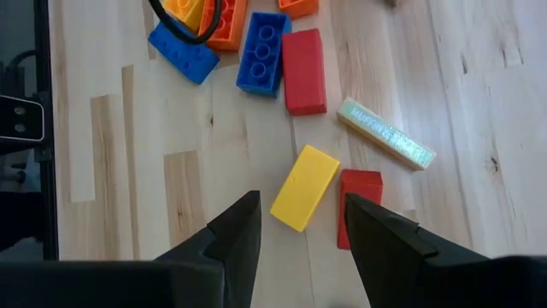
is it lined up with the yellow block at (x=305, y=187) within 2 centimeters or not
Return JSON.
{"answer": false}
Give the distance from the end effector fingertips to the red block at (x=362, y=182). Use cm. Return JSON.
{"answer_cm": 11.1}
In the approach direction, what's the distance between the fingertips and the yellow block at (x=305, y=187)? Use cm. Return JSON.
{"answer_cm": 8.8}
